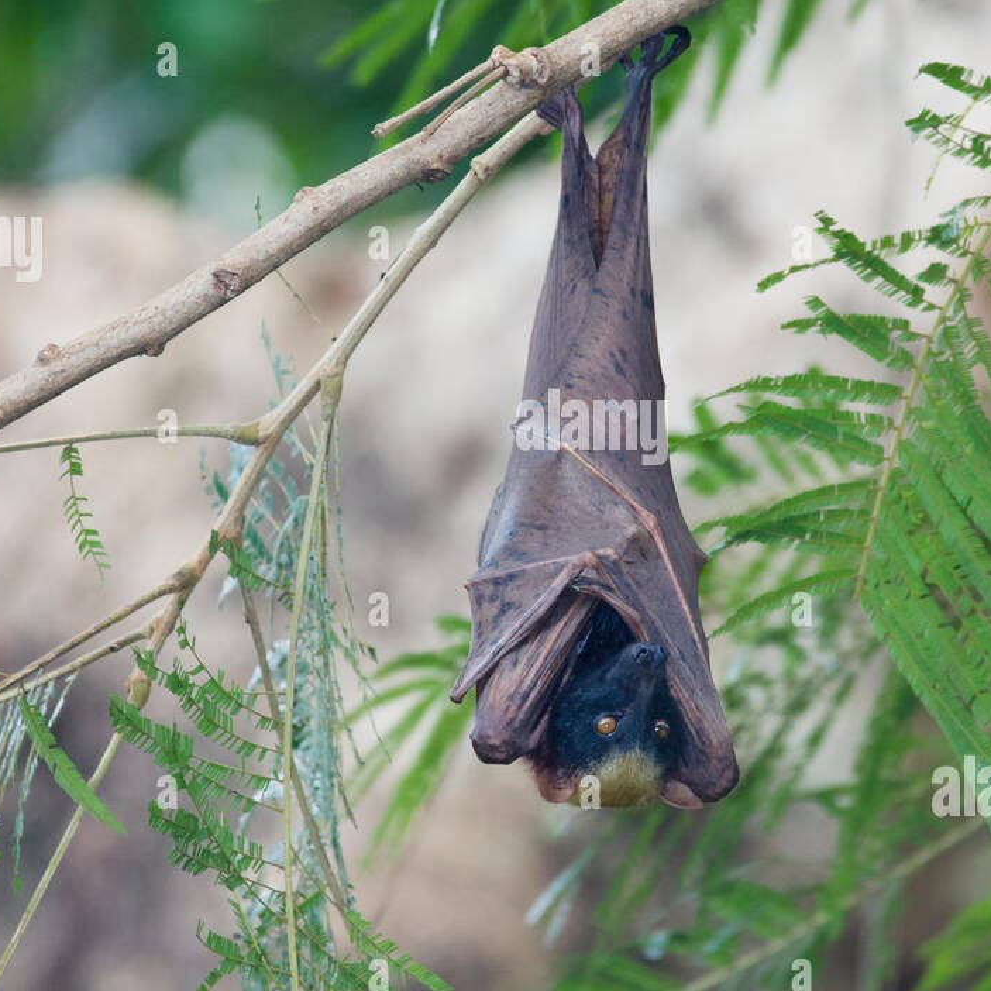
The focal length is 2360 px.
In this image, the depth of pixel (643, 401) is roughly 873 millimeters.
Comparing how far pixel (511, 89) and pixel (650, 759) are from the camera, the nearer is pixel (511, 89).
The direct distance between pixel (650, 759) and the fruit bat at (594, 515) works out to 91 millimeters.
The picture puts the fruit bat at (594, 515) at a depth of 865 millimeters.
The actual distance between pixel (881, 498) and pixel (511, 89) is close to 200 millimeters.
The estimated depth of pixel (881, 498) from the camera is 825 millimeters.
